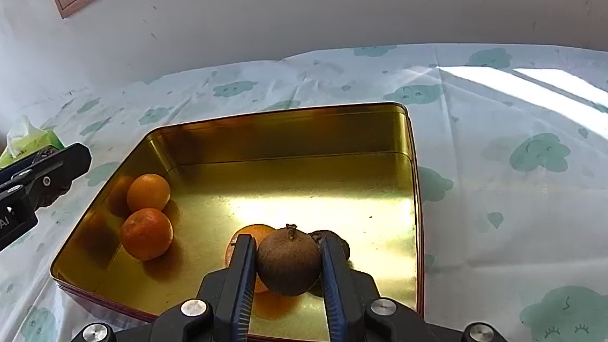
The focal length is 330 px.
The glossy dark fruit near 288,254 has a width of 2.3cm.
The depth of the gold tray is 26.9cm.
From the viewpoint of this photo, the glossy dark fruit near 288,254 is 10.6cm away.
